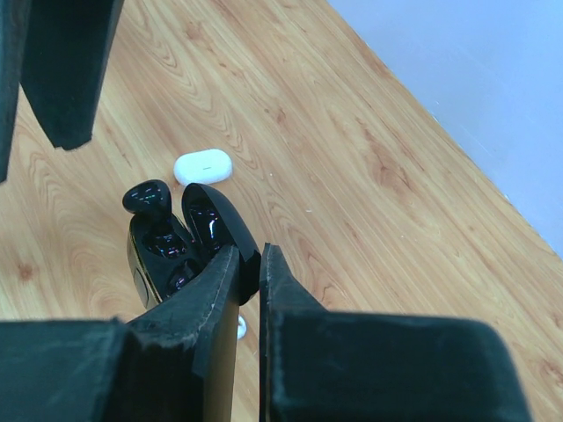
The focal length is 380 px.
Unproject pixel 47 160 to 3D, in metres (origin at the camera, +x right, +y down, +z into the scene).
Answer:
(-0.253, -0.055, 0.392)

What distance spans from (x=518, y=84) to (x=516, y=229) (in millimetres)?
198

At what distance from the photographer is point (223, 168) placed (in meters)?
0.43

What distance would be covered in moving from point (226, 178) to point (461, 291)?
1.043ft

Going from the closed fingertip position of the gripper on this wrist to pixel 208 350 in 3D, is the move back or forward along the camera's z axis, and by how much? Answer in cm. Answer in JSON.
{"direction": "back", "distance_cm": 7.3}

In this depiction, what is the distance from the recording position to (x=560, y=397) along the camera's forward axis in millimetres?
447

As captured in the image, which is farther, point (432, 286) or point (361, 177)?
point (361, 177)

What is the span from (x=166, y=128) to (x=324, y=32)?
0.34 metres

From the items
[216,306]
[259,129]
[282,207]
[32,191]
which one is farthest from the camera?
[259,129]

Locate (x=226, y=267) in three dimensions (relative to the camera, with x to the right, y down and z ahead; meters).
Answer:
(-0.017, 0.017, 0.116)

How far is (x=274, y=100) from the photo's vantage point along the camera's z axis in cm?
53.0

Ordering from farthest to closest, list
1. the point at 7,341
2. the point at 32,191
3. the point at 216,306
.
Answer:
the point at 32,191 > the point at 216,306 > the point at 7,341

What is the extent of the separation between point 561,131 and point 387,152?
0.21 meters

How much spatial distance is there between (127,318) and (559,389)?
48.7 cm

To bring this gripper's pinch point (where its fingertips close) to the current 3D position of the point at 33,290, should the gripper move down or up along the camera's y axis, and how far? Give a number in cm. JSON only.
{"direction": "down", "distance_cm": 5.6}

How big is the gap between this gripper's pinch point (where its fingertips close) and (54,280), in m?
0.28

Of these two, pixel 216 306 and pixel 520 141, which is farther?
pixel 520 141

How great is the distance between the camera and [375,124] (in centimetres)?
56.7

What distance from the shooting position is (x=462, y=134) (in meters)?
0.59

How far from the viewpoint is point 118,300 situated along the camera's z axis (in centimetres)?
35.2

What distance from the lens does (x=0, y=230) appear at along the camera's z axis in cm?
34.7

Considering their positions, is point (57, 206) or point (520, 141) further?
point (520, 141)

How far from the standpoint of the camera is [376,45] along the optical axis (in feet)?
2.10

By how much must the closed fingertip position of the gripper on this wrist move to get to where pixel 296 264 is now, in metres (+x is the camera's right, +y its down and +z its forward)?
(0.030, 0.042, 0.276)

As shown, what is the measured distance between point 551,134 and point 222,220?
520mm

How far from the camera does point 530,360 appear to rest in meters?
0.46

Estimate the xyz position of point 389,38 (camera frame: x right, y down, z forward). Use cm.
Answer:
(17.3, -28.0, 61.6)
